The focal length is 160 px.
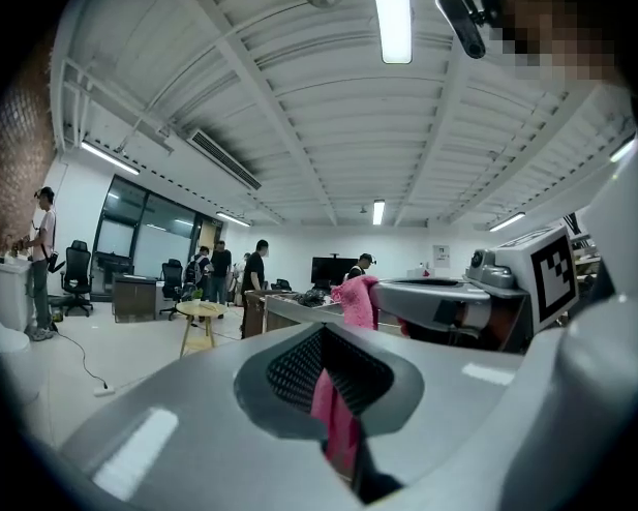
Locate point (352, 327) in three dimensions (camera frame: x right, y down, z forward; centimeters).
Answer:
(2.2, 4.9, 10.2)

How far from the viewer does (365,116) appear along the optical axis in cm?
150.5

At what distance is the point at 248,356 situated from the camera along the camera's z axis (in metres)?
0.066

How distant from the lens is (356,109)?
55.94 inches

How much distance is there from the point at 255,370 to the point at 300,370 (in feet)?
0.116

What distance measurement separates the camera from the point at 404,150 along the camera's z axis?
1939 millimetres

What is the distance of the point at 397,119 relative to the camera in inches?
57.70

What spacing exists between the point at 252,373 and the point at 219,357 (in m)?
0.022

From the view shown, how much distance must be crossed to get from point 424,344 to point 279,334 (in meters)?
0.082

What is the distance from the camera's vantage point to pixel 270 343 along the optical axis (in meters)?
0.078

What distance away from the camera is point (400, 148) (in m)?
1.917

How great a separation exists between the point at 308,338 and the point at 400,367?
0.054 m

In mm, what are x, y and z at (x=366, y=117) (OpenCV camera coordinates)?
(610, -1745, 1515)

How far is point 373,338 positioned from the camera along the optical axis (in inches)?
3.28

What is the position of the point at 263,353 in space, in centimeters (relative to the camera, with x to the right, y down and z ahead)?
(-2.7, 4.8, 6.9)

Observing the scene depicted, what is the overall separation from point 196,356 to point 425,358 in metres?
0.109

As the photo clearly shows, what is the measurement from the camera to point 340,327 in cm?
10.1

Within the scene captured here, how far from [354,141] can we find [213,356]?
8.508 ft
